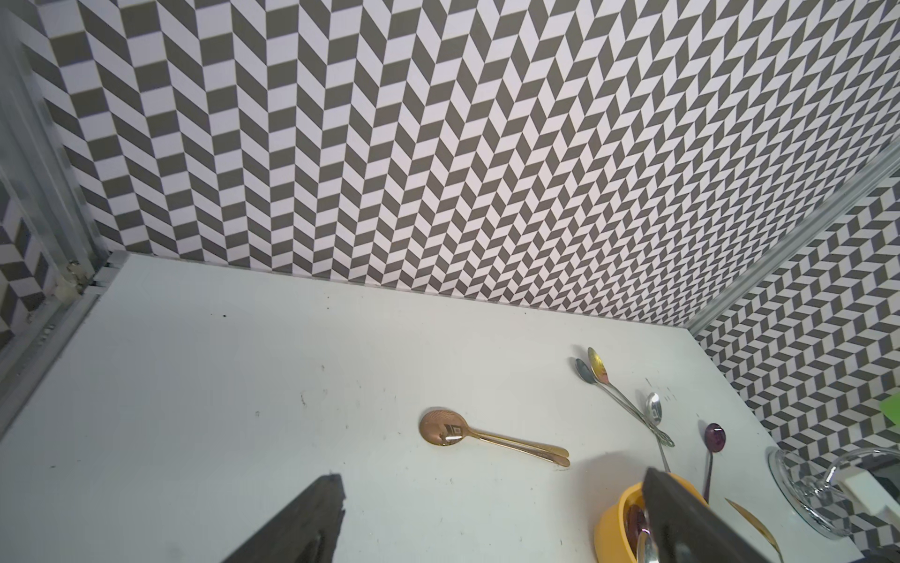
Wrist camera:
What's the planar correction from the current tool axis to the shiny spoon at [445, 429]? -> 31 millimeters to the left and 226 millimeters down.
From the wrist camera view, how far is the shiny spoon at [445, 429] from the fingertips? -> Approx. 314 millimeters.
